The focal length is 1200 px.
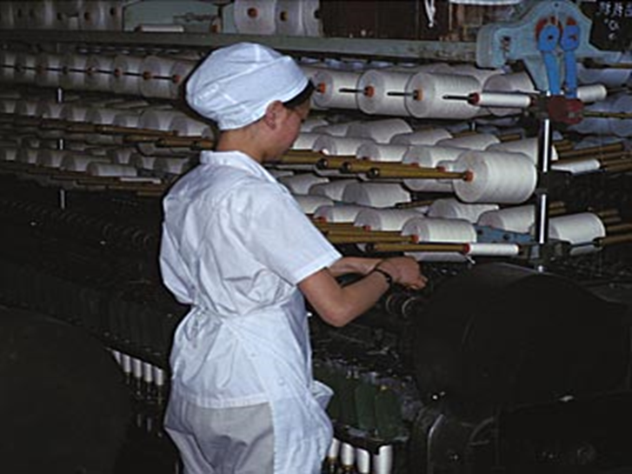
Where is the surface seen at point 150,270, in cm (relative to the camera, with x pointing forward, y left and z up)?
(406, 56, -12)

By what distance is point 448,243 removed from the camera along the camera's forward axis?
121 inches

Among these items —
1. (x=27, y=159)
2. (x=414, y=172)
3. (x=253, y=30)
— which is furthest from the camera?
(x=27, y=159)

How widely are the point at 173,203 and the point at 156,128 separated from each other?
1.84 metres

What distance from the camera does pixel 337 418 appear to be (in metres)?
3.07

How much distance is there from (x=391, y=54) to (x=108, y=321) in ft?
5.36

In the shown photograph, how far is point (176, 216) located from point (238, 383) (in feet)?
1.25

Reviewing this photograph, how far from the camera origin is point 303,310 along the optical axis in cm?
266

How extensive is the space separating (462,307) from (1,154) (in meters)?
3.25

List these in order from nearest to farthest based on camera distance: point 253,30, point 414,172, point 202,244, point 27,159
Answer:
point 202,244, point 414,172, point 253,30, point 27,159

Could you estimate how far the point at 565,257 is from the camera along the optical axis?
3.08 m

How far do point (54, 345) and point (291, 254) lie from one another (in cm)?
109

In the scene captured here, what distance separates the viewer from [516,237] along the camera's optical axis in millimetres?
3100

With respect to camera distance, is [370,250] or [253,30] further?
[253,30]

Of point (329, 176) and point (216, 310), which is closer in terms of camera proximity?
point (216, 310)

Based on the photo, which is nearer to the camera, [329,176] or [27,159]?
[329,176]

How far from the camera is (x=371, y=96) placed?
11.0 feet

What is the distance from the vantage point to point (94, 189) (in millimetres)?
4699

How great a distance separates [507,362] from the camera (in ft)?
8.46

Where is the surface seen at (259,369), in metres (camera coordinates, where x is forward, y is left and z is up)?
(2.50, 0.12, -0.28)

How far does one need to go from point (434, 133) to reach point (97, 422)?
4.23 ft

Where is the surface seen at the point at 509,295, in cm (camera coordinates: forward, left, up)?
(257, -42, -12)

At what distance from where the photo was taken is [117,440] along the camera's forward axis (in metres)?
3.31
